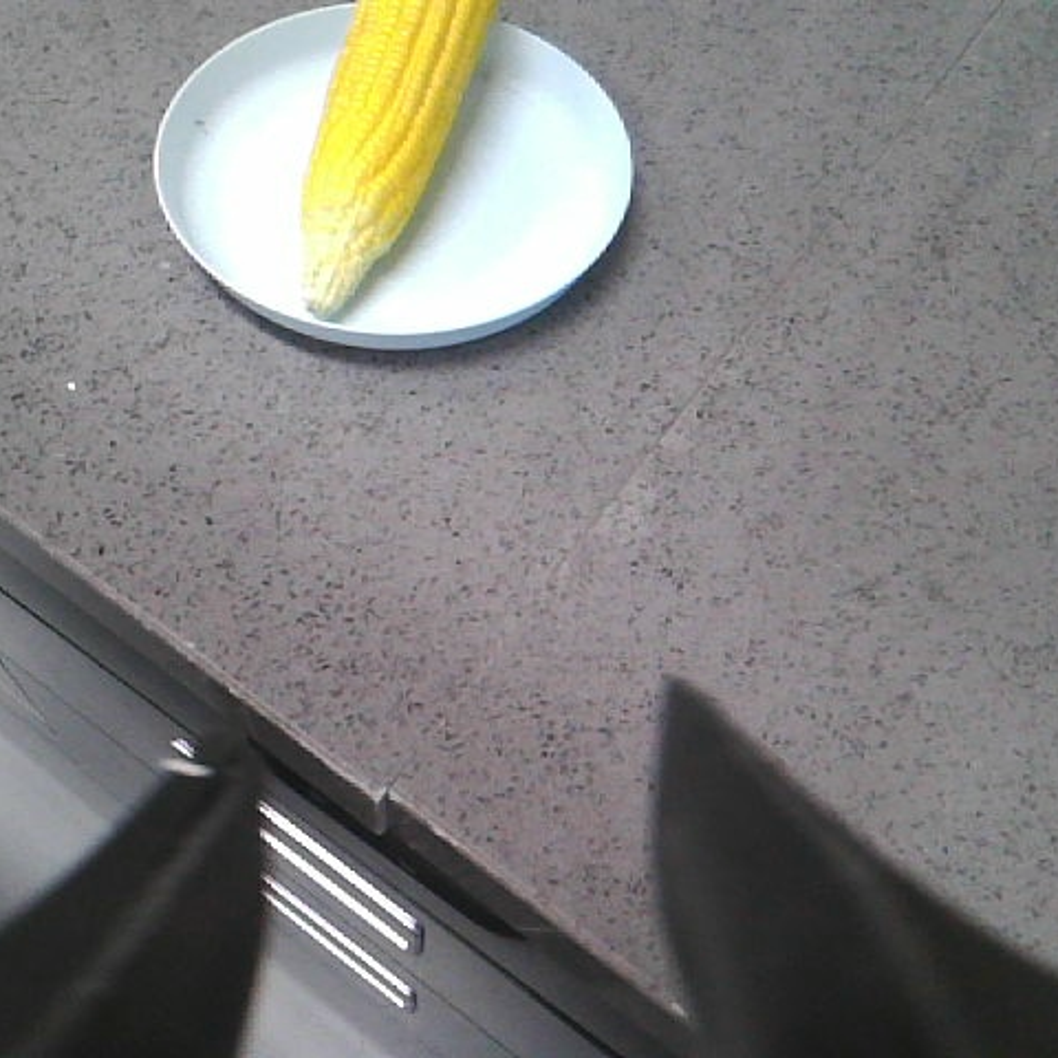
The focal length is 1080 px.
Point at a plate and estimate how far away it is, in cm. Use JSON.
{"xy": [523, 208], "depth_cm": 43.3}
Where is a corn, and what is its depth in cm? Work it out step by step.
Location: (411, 56)
Edges: (321, 126), (433, 167)
Size in the image = sqrt((433 - 321)^2 + (167 - 126)^2) = 119 px
Actual size ≈ 4.4 cm
Distance = focal length * actual size / size in the image = 1080 * 4.4 / 119 = 39.9 cm
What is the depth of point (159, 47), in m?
0.479
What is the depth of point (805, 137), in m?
0.466
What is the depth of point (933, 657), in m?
0.341
